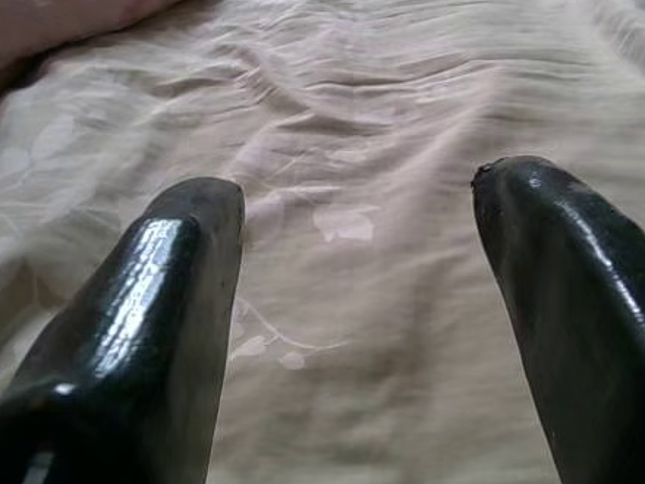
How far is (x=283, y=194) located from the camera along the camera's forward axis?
315mm

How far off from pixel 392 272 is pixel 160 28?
33.7cm

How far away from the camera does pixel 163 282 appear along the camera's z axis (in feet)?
0.215

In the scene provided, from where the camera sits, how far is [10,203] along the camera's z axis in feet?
1.104

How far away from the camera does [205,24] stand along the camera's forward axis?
480 millimetres

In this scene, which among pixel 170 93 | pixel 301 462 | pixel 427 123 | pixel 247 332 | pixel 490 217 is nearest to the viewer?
pixel 490 217

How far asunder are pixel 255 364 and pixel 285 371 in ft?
0.043

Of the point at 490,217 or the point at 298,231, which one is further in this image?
the point at 298,231

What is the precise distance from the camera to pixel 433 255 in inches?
10.50

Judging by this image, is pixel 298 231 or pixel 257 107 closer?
pixel 298 231

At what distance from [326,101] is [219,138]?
0.232ft

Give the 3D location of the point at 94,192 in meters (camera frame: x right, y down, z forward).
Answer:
(-0.131, -0.029, 0.343)

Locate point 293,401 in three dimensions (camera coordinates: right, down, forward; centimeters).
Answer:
(-1.1, 6.0, 23.0)

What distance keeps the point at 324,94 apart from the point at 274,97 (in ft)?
0.112

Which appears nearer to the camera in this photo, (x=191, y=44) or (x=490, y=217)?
(x=490, y=217)

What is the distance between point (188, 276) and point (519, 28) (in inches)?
15.26

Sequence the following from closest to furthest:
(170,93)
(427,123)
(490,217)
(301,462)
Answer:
(490,217) < (301,462) < (427,123) < (170,93)

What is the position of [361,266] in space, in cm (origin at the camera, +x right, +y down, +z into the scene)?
(1.8, 1.1, 27.0)

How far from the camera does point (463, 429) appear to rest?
211 mm

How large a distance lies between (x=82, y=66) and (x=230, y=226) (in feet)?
1.329

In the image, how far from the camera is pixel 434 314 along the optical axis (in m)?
0.245

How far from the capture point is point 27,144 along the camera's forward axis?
0.375 metres

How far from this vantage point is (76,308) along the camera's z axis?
6.5cm
